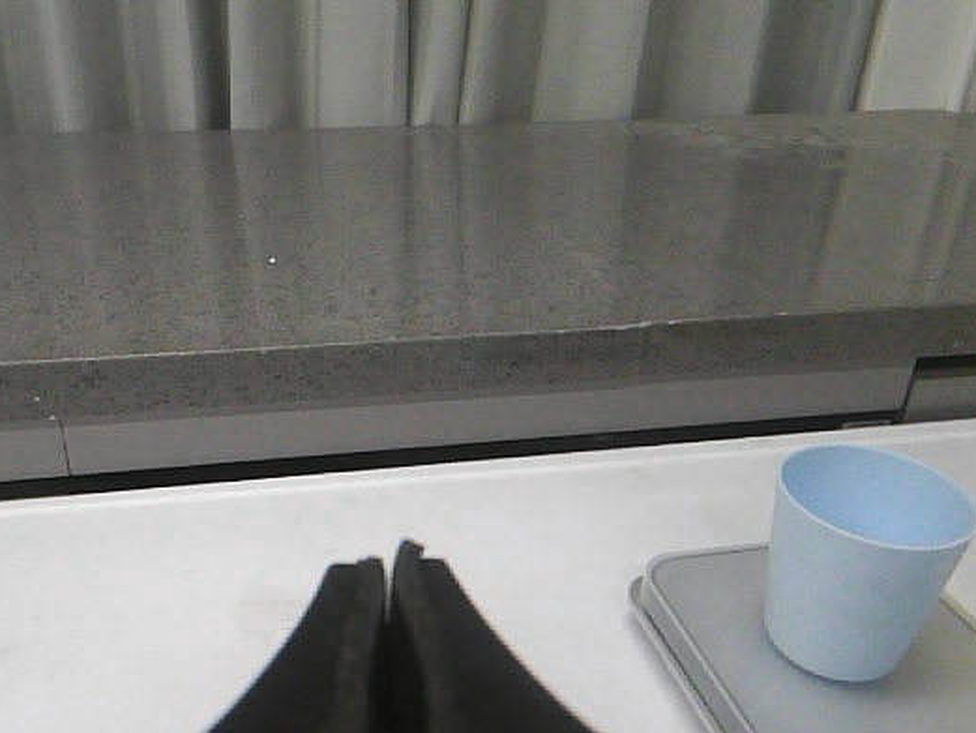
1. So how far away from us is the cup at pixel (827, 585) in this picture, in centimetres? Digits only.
37.1
